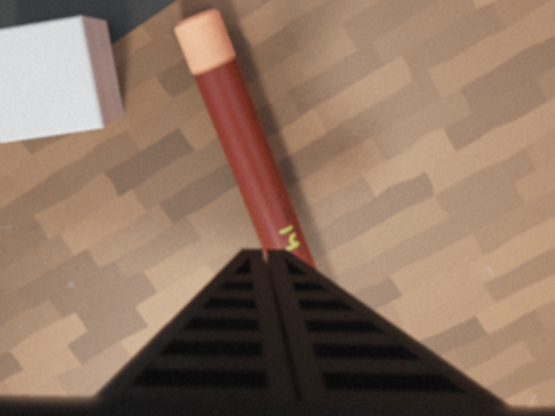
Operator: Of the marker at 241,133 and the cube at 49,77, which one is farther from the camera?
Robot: Depth comparison of the cube at 49,77 and the marker at 241,133: the farther is the marker.
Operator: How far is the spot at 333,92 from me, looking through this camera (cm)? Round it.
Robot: The camera sees the spot at 333,92 at a depth of 16 centimeters.
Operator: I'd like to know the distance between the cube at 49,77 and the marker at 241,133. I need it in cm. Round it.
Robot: The Euclidean distance from the cube at 49,77 to the marker at 241,133 measures 5 centimeters.
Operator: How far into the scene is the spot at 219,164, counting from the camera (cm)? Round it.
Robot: From the look of it, the spot at 219,164 is 17 centimeters from the camera.
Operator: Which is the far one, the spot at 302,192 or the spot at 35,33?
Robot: Comparing the spot at 35,33 and the spot at 302,192, the more distant object is the spot at 302,192.
